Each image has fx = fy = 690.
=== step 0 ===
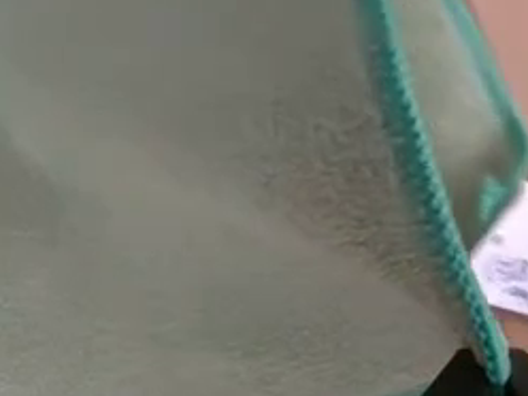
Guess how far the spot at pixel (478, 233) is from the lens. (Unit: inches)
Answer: Its depth is about 7.4 inches.
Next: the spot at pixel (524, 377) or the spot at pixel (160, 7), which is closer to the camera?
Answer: The spot at pixel (524, 377), by the look of it.
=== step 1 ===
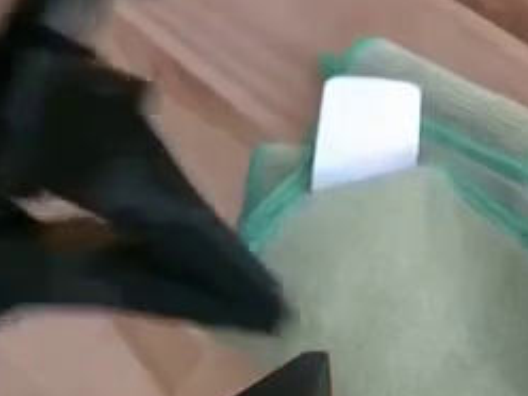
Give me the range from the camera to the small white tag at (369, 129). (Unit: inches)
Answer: Depth: 9.9 inches.
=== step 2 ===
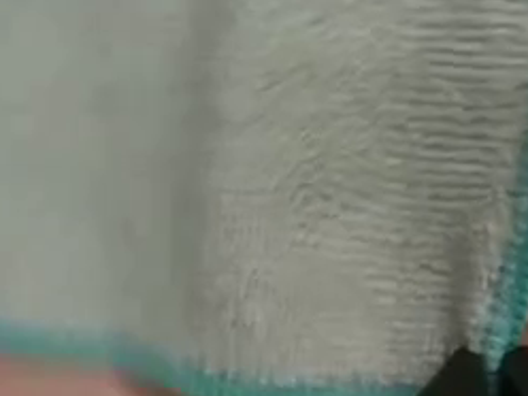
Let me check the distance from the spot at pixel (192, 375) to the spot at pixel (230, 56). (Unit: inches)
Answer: ~2.1 inches
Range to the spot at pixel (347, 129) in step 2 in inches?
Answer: The depth is 4.3 inches.
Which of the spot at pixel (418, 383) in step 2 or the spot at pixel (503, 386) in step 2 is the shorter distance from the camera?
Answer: The spot at pixel (503, 386) in step 2 is in front.
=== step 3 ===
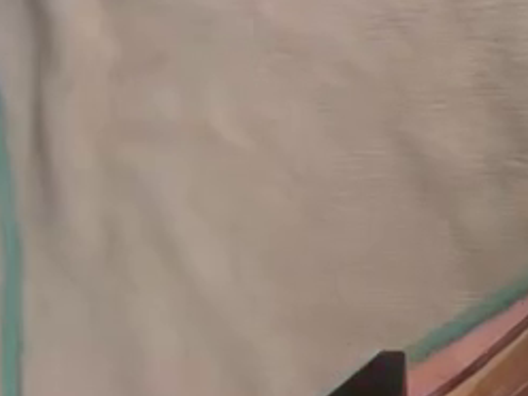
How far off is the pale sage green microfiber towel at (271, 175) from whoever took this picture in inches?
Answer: Depth: 11.2 inches.
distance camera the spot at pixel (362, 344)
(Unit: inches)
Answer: The spot at pixel (362, 344) sits about 10.0 inches away.
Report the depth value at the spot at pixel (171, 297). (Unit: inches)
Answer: Looks like 11.7 inches.
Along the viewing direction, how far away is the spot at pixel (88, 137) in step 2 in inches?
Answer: I'd say 5.2 inches.
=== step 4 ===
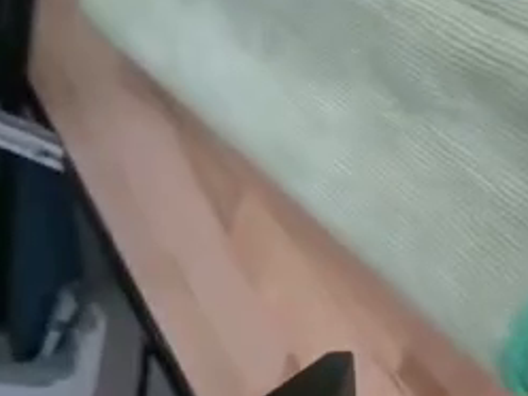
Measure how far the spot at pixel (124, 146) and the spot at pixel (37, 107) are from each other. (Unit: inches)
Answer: Straight line: 7.6 inches.
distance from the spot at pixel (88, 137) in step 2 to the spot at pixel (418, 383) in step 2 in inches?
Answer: That's roughly 2.8 inches.
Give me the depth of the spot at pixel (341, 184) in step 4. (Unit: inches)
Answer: It's roughly 9.2 inches from the lens.
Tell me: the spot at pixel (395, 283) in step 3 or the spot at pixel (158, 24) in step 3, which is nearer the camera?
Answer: The spot at pixel (395, 283) in step 3 is in front.
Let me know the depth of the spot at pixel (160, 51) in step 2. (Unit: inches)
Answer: Roughly 4.9 inches.
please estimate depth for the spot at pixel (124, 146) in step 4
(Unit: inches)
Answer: 18.3 inches.
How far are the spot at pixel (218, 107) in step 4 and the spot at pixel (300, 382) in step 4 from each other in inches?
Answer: Estimated: 8.7 inches.
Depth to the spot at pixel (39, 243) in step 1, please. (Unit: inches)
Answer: 6.9 inches or so.
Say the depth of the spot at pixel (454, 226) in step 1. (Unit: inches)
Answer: Around 9.2 inches.
